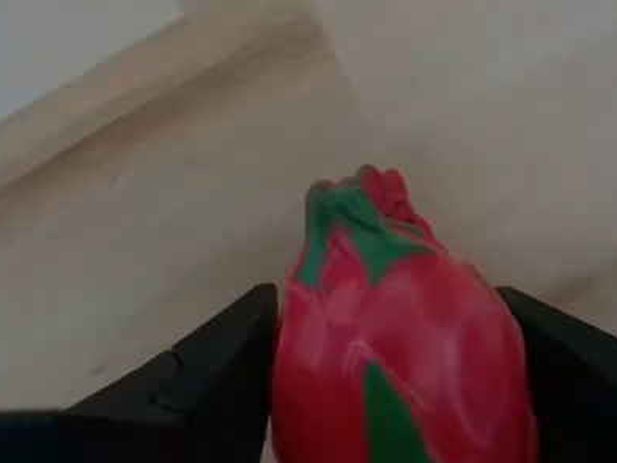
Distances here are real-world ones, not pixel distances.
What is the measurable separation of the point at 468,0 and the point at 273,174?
0.187 feet

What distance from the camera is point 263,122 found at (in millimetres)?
114

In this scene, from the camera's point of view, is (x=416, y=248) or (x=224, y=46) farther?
(x=224, y=46)

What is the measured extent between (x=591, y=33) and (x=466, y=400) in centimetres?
8.5

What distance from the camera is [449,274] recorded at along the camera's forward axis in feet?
0.25

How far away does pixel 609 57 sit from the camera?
0.347 feet

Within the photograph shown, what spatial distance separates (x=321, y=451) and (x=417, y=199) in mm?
58

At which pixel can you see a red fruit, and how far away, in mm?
(402, 370), 71 mm

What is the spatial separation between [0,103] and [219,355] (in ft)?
0.28

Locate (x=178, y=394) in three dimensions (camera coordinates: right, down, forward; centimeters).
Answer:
(-1.6, 2.0, 6.3)

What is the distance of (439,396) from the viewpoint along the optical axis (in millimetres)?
70

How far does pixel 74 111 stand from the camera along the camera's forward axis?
0.12 m

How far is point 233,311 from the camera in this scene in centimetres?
9.3

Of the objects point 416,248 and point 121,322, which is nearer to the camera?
point 416,248

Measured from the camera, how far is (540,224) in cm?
10.9

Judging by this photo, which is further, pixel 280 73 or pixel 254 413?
pixel 280 73

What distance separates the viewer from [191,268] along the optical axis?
117mm

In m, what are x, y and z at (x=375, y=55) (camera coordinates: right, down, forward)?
(0.015, -0.039, 0.111)
